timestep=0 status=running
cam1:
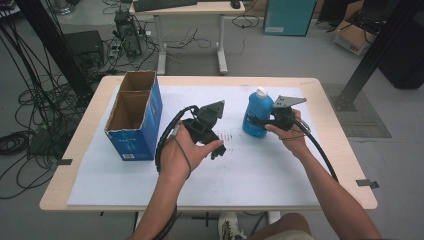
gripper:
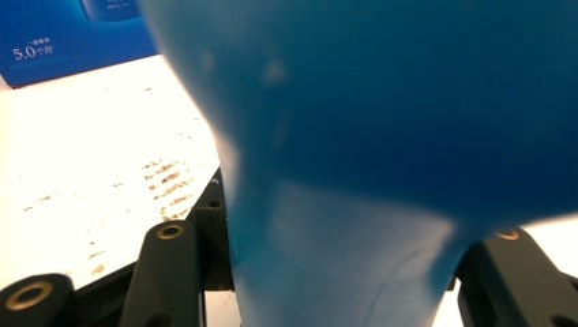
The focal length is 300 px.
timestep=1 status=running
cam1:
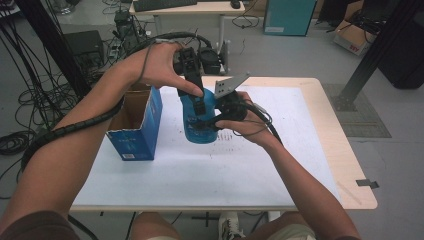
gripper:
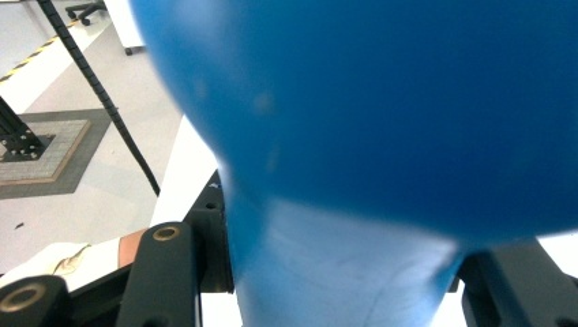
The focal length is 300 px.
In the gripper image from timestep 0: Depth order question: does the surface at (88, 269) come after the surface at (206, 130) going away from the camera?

no

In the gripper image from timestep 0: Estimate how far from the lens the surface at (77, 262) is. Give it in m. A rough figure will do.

It's roughly 0.16 metres from the lens.

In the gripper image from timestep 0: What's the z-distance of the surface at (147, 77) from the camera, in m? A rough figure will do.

About 0.32 metres from the camera.

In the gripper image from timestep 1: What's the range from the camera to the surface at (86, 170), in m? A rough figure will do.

0.78 metres.

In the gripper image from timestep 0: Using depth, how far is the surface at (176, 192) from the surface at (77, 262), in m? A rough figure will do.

approx 0.07 metres

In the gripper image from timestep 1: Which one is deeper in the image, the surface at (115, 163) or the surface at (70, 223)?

The surface at (115, 163) is farther.

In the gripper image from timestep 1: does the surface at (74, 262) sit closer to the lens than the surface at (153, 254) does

no

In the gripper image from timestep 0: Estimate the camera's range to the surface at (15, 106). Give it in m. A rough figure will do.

Estimated at 0.28 metres.

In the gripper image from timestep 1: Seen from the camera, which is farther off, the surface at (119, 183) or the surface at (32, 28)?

Looks like the surface at (32, 28).

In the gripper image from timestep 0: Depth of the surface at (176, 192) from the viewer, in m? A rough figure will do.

It's 0.20 metres away.

